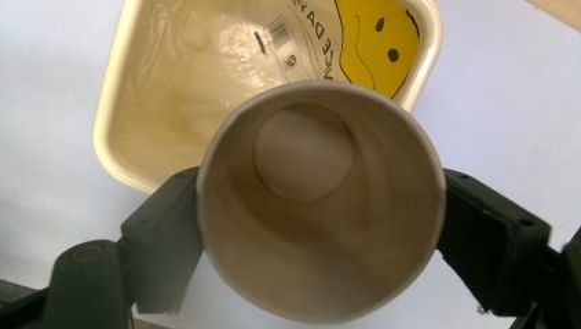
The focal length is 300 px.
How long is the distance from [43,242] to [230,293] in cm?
22.1

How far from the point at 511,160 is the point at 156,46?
377 mm

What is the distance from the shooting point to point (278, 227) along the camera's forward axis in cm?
14.8

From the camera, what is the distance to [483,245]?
74mm

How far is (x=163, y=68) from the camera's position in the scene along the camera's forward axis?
0.679 feet

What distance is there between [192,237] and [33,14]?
0.322 m

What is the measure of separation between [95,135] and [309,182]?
0.392ft

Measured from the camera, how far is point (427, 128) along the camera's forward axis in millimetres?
325

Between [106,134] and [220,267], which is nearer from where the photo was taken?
[220,267]

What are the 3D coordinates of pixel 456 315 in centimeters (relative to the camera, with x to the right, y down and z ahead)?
(22.2, 20.3, 39.8)

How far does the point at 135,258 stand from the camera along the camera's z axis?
6.6 cm

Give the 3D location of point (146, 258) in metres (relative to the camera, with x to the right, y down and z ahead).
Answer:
(-0.032, 0.021, 0.066)

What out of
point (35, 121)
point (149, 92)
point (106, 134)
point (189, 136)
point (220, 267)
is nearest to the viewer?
point (220, 267)

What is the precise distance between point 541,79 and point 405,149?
0.332 meters

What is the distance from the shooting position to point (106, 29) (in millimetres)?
278

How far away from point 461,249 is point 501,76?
311mm

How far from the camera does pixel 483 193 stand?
80 millimetres

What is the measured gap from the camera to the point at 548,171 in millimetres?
347

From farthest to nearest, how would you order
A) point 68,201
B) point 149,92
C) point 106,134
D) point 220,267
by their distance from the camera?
point 68,201 → point 149,92 → point 106,134 → point 220,267

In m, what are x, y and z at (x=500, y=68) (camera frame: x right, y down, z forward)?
(0.219, -0.101, 0.310)

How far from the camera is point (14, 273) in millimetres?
345

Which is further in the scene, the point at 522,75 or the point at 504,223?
the point at 522,75

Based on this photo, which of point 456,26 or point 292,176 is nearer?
point 292,176
